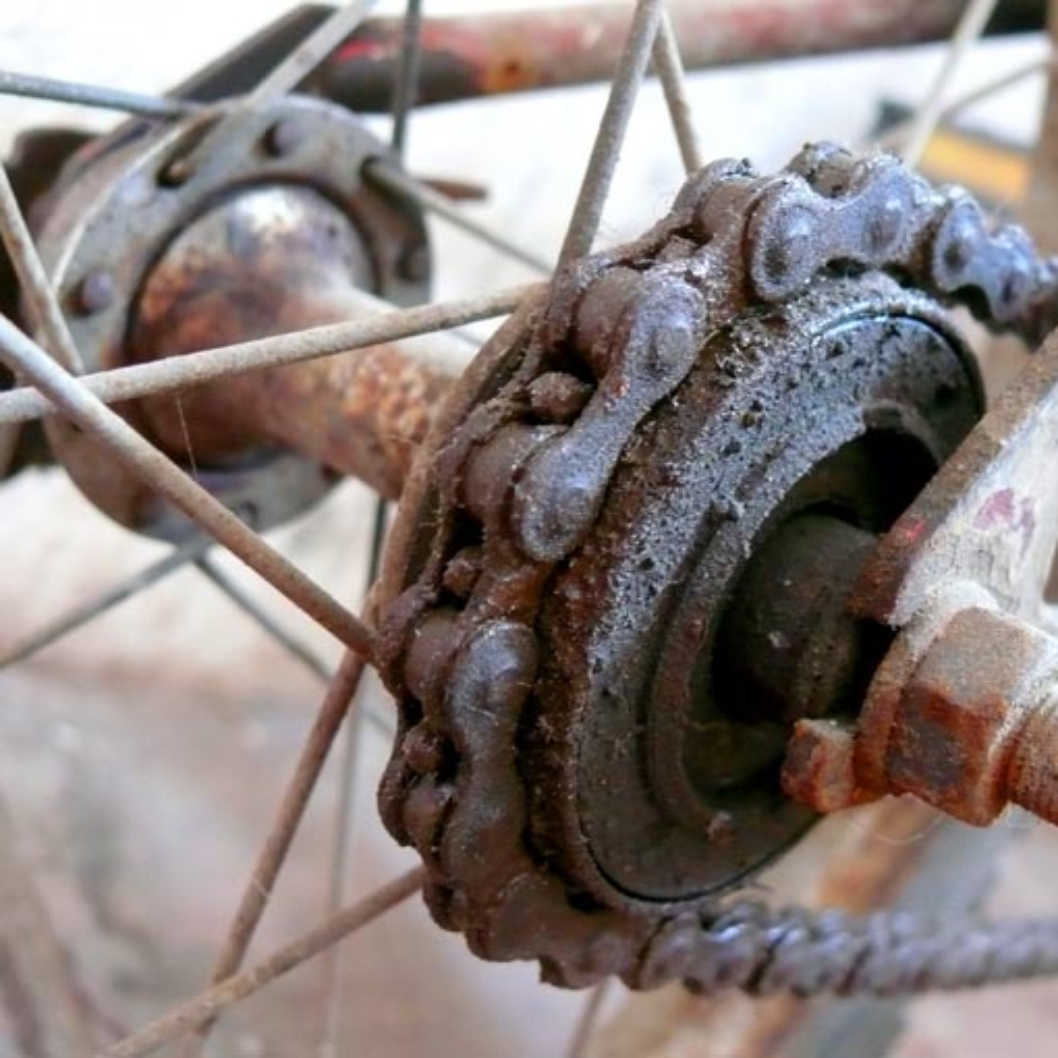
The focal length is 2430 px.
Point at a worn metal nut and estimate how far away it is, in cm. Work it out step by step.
Position in the image: (971, 710)
Endpoints: (926, 801), (1019, 619)
Span in pixels = √((1019 - 926)² + (801 - 619)²) = 204 px
Actual span ≈ 1.6 cm
Distance = focal length · actual span / span in pixels = 2430 · 1.6 / 204 = 19.1 cm
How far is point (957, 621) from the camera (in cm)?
18.9
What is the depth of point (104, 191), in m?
0.232
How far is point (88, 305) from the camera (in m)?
0.236
